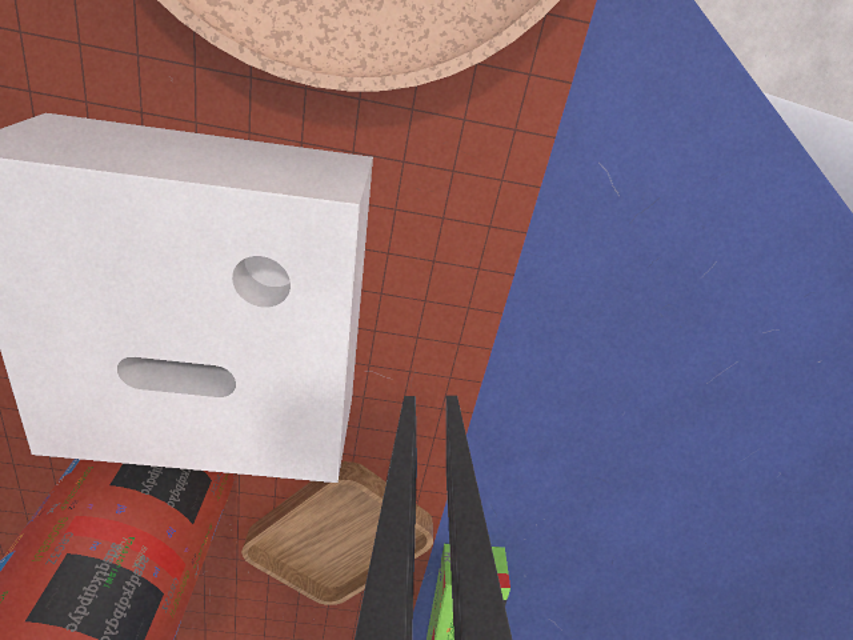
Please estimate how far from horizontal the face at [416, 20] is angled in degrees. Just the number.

22

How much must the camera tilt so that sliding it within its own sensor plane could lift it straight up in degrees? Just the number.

59

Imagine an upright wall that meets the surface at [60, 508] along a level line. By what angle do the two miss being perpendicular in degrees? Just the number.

90

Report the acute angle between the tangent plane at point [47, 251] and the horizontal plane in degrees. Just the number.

0

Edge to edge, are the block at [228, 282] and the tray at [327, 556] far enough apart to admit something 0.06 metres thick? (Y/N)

N

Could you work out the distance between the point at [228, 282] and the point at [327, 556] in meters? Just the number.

0.19

